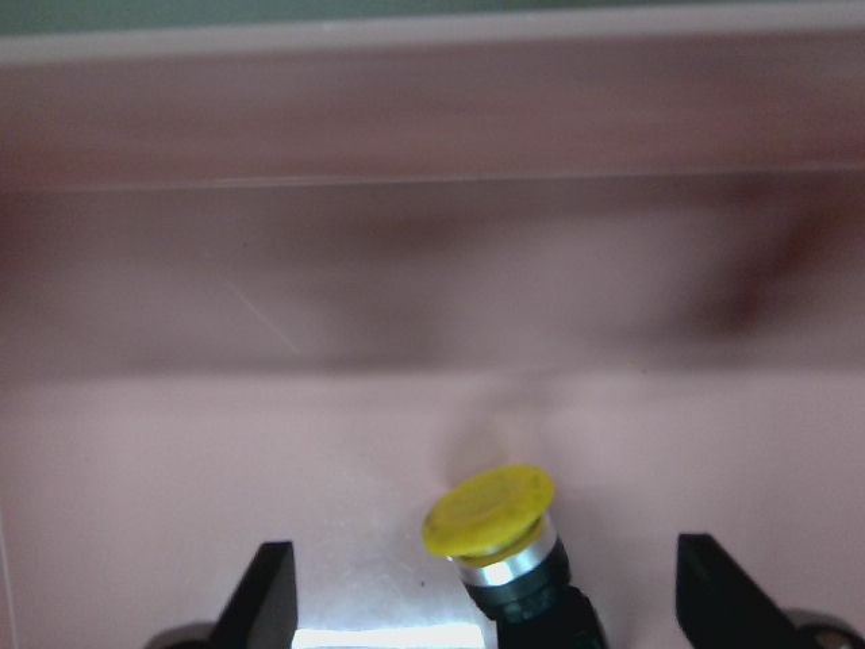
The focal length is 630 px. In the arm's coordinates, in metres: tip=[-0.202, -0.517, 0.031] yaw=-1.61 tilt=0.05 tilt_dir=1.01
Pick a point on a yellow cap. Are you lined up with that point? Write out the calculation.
Yellow cap: pixel (488, 513)
Where the gripper would land: (482, 552)
Error right in the picture ≈ 0.002 m
Error up in the picture ≈ 0.010 m
Picture right, in the arm's axes = (cos(yaw), sin(yaw)) = (cos(-1.61), sin(-1.61)) = (-0.039, -0.999)
Picture up, in the arm's axes = (-sin(yaw), cos(yaw)) = (0.999, -0.039)
Move = error right × picture right + error up × picture up = 0.002 × (-0.039, -0.999) + 0.010 × (0.999, -0.039) = (0.010, -0.002) m
New position = tip + move = (-0.202, -0.517) + (0.010, -0.002) = (-0.192, -0.519) m
Distance to move = √(0.010² + (-0.002)²) = 0.010 m
Lined up (within 0.02 m)? 0.010 < 0.02, so yes
